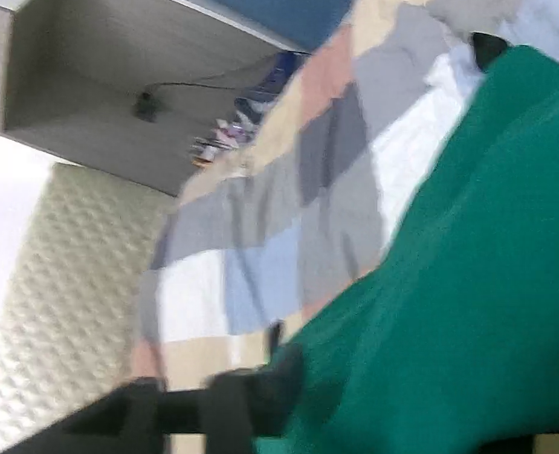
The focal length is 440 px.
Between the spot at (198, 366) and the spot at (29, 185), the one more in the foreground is the spot at (198, 366).
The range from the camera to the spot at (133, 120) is five feet.
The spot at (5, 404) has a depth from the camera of three feet.
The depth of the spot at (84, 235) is four feet.
